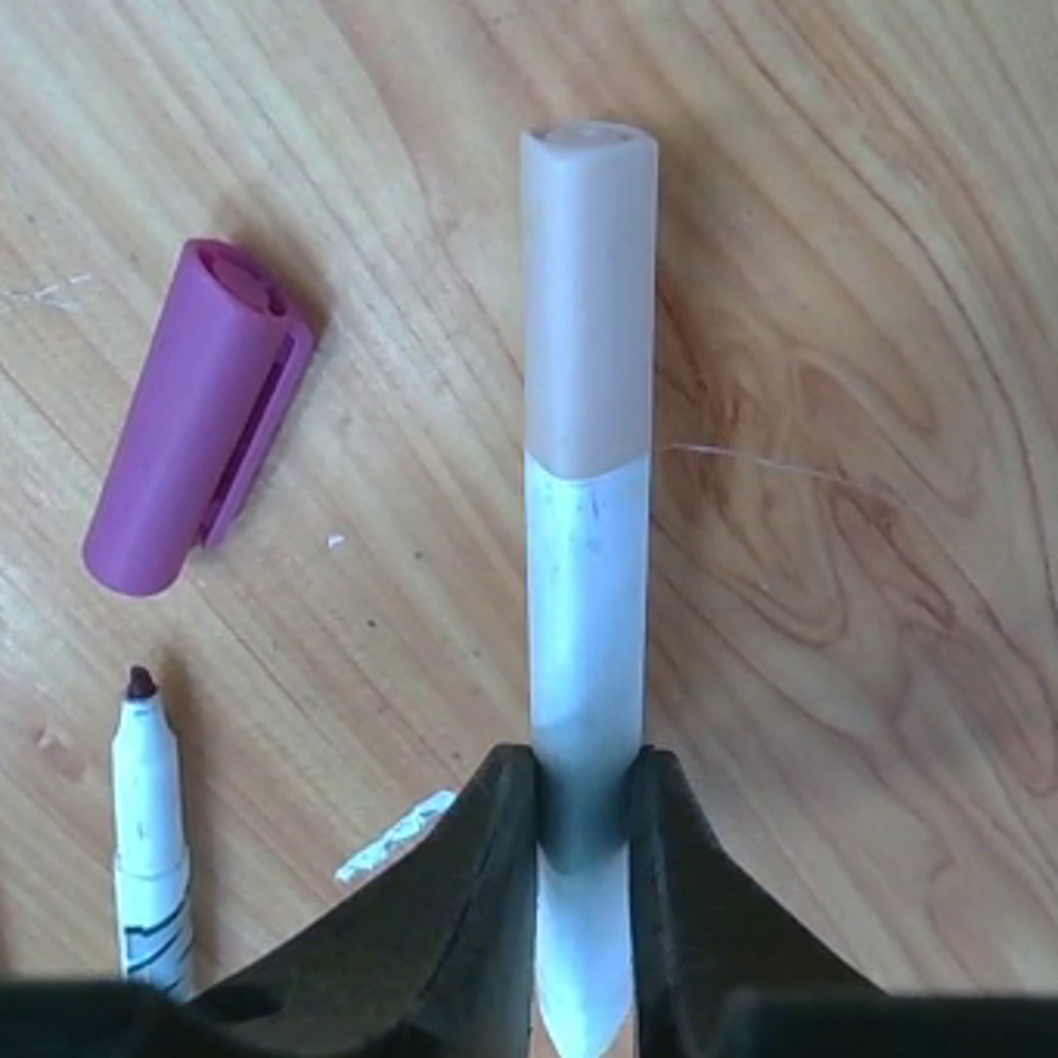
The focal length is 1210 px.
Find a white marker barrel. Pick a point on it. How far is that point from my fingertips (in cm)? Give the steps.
Where the fingertips would meet: pixel (587, 781), depth ≈ 14.9 cm
White marker barrel: pixel (591, 172), depth ≈ 10.1 cm
Ahead = object depth - fingertip depth = 10.1 - 14.9 = -4.8 cm
Right of the fingertips ≈ 0.2 cm
Down from the fingertips ≈ -5.7 cm
Straight-line distance = √(ahead² + right² + down²) = √((-4.8)² + 0.2² + (-5.7)²) = 7.5 cm
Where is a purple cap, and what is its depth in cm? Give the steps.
Location: (231, 342)
Edges: (130, 403), (266, 448)
Span in the image = √((266 - 130)² + (448 - 403)²) = 143 px
True span ≈ 1.4 cm
Distance from the camera = focal length × true span / span in the image = 1210 × 1.4 / 143 = 11.8 cm
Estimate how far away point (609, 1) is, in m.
0.110
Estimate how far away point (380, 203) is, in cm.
12.1
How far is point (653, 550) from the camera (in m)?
0.142
